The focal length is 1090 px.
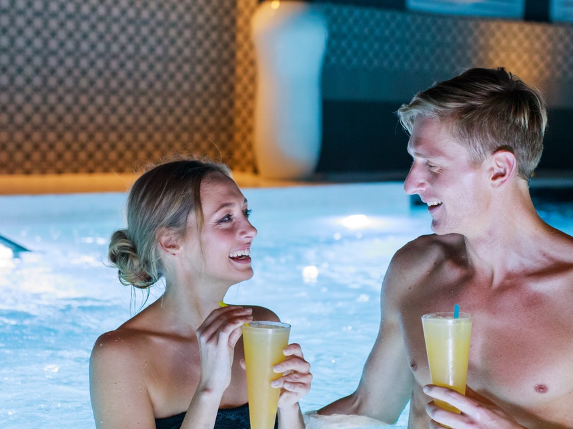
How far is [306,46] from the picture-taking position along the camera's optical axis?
30.4 ft

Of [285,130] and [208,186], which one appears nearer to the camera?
[208,186]

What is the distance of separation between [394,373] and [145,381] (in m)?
0.58

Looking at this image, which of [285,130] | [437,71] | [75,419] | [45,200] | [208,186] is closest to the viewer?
[208,186]

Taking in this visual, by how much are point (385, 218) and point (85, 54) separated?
307cm

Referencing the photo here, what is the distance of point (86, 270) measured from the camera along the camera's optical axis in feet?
19.8

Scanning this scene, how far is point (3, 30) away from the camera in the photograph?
29.8ft

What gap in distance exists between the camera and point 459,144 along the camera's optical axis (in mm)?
2160

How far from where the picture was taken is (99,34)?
31.4 feet

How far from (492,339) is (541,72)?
978 cm

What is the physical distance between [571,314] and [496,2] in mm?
9739

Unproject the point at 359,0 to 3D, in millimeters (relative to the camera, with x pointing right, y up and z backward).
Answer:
(699, 2055, -10454)

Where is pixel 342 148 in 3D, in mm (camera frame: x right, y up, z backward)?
(552, 645, -10684)

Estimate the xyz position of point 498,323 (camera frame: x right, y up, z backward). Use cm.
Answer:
(44, -23, -223)

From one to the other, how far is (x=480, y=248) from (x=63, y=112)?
24.9 ft

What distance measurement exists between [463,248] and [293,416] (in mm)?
541

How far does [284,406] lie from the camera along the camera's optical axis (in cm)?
233

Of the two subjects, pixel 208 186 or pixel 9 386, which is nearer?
pixel 208 186

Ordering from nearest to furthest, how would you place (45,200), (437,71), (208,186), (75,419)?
(208,186), (75,419), (45,200), (437,71)

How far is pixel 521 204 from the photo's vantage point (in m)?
2.25

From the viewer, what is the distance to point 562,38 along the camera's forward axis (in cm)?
1160

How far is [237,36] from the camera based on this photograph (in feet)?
33.9

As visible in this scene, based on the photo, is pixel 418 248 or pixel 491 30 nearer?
pixel 418 248
